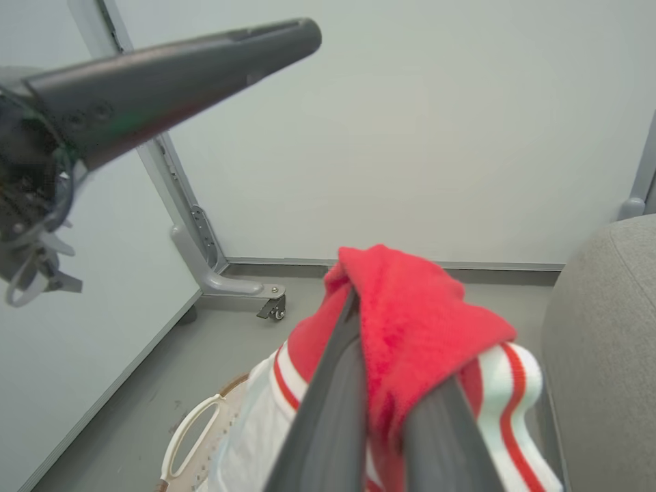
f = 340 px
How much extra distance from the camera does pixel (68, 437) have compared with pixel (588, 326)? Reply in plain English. Roughly 0.264 m farther from the camera.
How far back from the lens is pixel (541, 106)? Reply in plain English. The depth is 0.523 m.
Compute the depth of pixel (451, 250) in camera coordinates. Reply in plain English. Around 0.728 m.
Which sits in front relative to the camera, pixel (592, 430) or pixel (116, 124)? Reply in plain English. Looks like pixel (116, 124).
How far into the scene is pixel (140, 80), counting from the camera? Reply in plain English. 0.097 m from the camera.
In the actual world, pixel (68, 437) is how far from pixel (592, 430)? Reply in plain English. Approximately 0.742 m.
